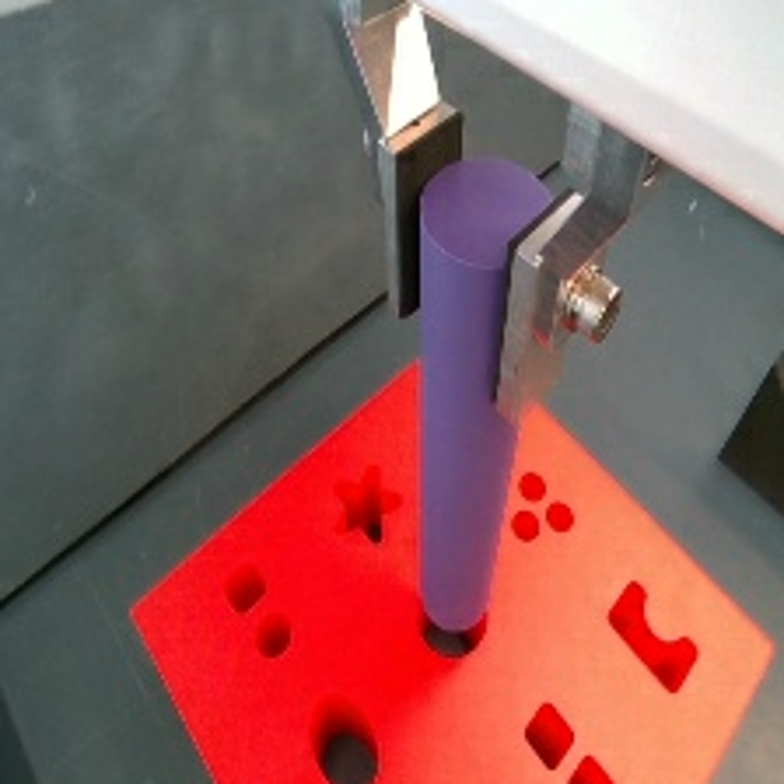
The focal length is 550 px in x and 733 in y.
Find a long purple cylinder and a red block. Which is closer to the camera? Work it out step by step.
Long purple cylinder: pixel (470, 215), depth ≈ 13.3 cm
Red block: pixel (607, 680), depth ≈ 26.2 cm
Depths: 13.3 < 26.2
Answer: long purple cylinder
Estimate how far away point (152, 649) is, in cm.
25.7
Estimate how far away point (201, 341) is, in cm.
36.4
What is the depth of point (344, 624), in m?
0.268
